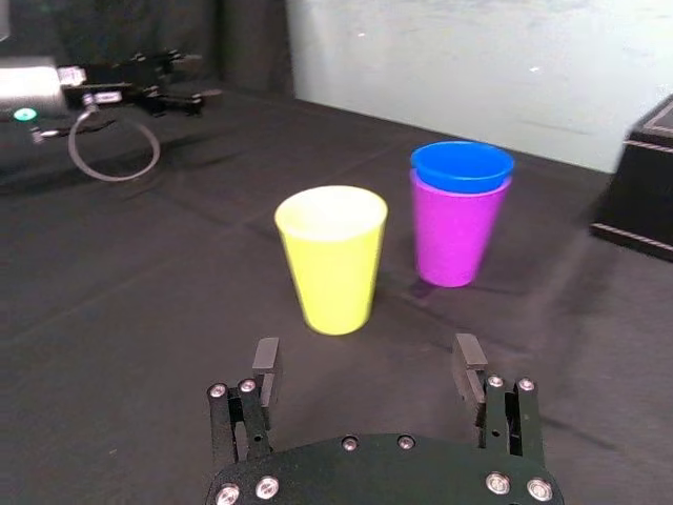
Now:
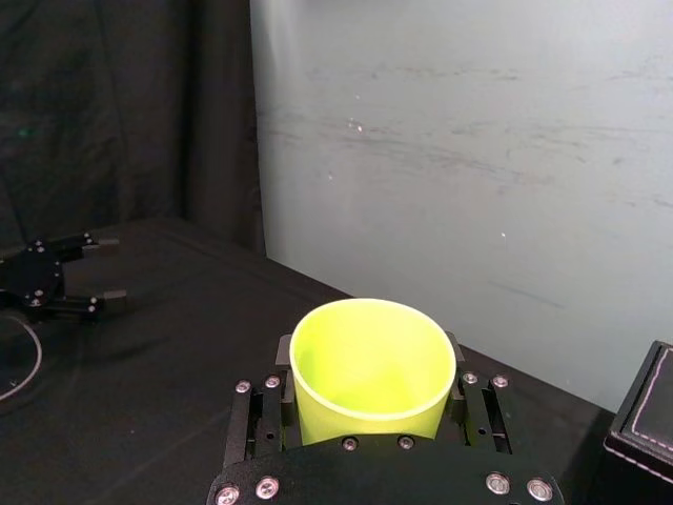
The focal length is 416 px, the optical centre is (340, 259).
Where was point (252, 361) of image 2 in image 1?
[325, 160]
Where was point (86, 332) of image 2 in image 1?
[176, 151]
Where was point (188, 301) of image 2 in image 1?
[254, 130]
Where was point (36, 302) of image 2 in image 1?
[154, 93]
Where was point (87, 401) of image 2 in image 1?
[200, 185]
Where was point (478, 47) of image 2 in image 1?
out of view
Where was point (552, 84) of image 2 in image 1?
out of view
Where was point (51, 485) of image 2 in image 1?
[197, 223]
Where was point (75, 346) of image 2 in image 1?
[172, 159]
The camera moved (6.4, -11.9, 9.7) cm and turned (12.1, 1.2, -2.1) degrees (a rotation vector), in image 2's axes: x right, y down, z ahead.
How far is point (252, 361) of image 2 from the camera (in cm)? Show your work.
Same point in image 1: (325, 160)
Lens distortion: small
Corrected for the turn = (325, 160) rotated by (-12.1, -1.2, 2.1) degrees = (319, 249)
Parallax in y = 249 − 361 = -112 px
Pixels from centre = 249 − 259 = -10 px
Depth = (focal length × move down − pixels from centre × move ahead) / parallax = (416 × (-11.9) − (-10) × 9.7) / (-112) = (-4950.4 − (-97)) / (-112) = -4853.4 / (-112) = 43.3 cm
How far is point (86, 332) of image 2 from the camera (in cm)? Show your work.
Same point in image 1: (176, 151)
Lens distortion: small
Corrected for the turn = (176, 151) rotated by (-12.1, -1.2, 2.1) degrees = (174, 235)
Parallax in y = 235 − 332 = -97 px
Pixels from centre = 235 − 259 = -24 px
Depth = (focal length × move down − pixels from centre × move ahead) / parallax = (416 × (-11.9) − (-24) × 9.7) / (-97) = (-4950.4 − (-232.8)) / (-97) = -4717.6 / (-97) = 48.6 cm
